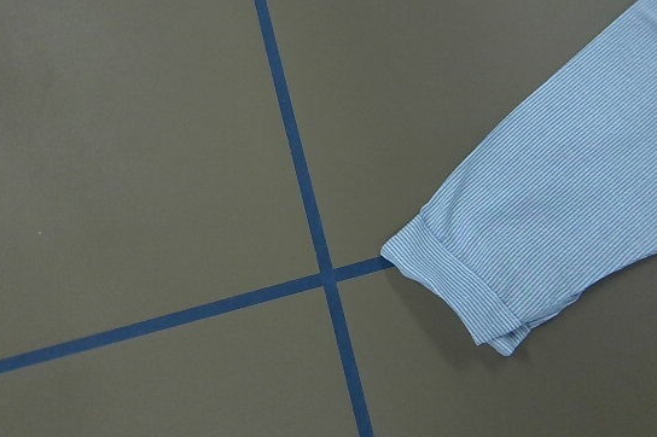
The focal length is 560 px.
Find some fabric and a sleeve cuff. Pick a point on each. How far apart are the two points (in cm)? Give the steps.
Fabric: pixel (612, 165), depth ≈ 42.0 cm
Sleeve cuff: pixel (414, 250), depth ≈ 41.2 cm
Offset in the image plane ≈ 16.1 cm
Depth offset = 42.0 − 41.2 = 0.8 cm
Total distance = √(offset in the image plane² + depth offset²) = √(16.1² + 0.8²) = 16.1 cm
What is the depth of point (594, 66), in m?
0.439
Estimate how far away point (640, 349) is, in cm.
39.2
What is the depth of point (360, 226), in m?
0.430
